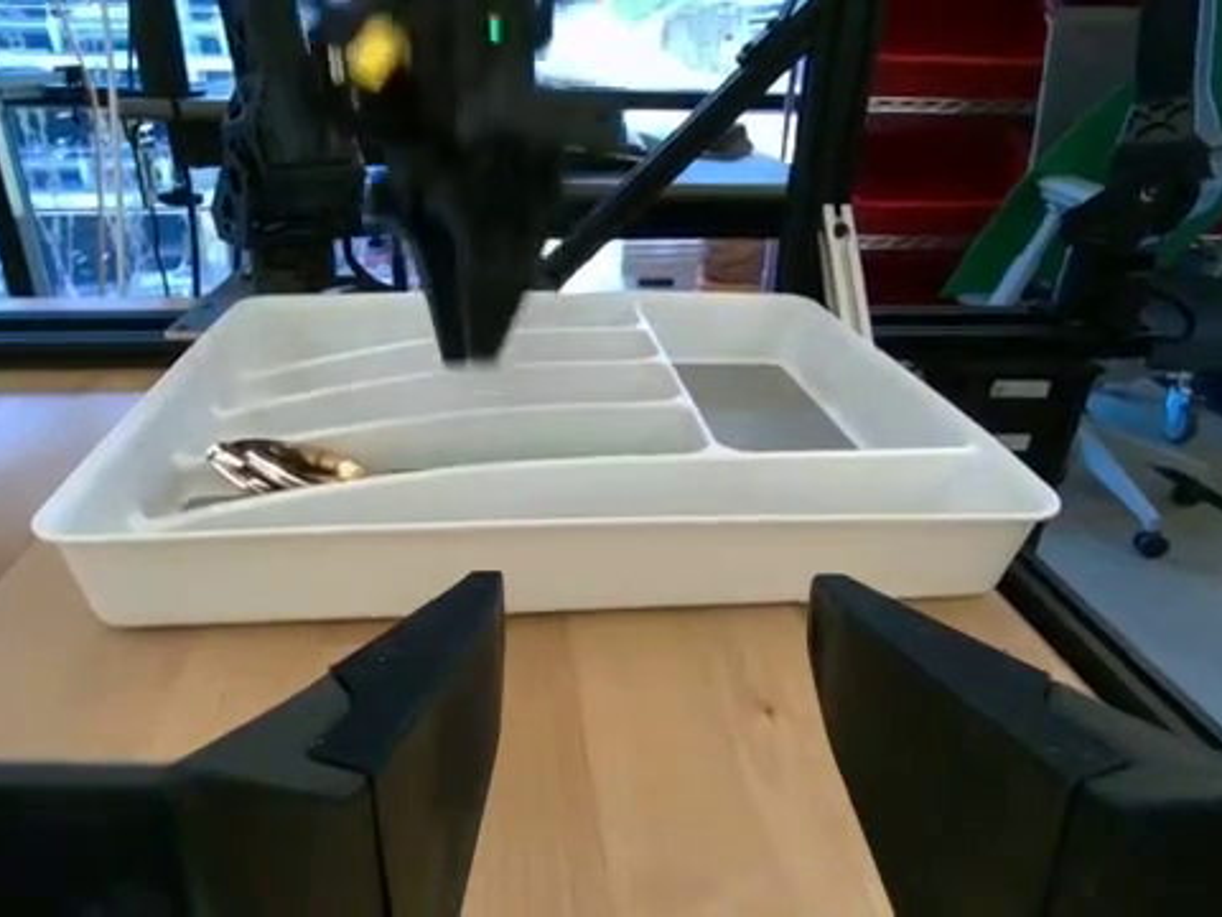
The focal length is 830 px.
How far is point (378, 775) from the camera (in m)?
0.06
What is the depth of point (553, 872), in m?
0.23
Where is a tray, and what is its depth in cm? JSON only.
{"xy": [556, 551], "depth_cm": 31.1}
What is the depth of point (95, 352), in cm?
57.6
